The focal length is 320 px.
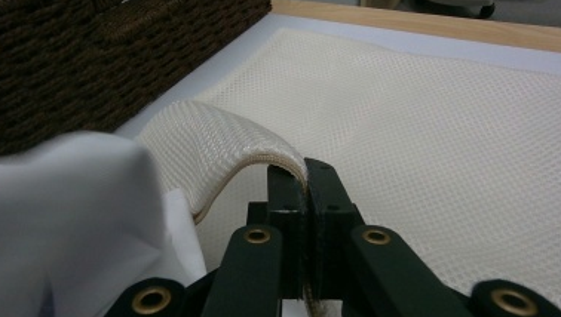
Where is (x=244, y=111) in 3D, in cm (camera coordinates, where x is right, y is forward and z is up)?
(-3.1, 27.7, 4.0)

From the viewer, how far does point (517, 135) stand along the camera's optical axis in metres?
0.218

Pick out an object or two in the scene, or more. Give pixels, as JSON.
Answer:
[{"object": "mesh bag", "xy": [438, 120]}]

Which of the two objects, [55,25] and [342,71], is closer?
[55,25]

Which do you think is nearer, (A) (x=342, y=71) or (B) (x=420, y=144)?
(B) (x=420, y=144)

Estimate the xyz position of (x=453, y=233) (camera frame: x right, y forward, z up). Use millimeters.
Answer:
(93, 175, -41)

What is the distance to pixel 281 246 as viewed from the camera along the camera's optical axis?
6.7cm

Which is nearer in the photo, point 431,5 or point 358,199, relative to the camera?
point 358,199

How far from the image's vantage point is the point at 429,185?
200 mm

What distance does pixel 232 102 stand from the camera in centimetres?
28.8

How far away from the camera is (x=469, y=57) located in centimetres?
29.1

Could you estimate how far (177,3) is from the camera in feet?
0.967

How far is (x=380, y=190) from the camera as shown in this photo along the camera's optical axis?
0.661ft

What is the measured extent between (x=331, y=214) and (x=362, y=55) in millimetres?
264

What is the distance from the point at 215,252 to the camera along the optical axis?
0.604 feet

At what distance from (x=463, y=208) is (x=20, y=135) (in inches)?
11.61

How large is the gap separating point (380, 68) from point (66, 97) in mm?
258

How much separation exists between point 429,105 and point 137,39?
0.805 ft
